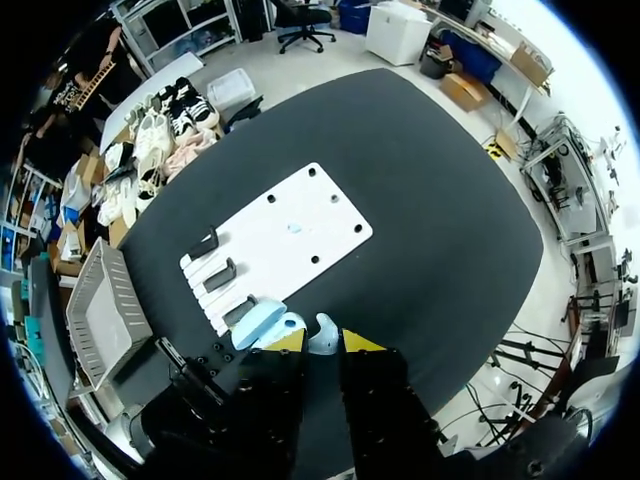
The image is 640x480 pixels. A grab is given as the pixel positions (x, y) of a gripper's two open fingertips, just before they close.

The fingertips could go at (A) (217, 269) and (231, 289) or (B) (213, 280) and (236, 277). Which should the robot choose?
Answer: A

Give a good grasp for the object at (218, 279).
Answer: [[218, 266], [233, 289]]

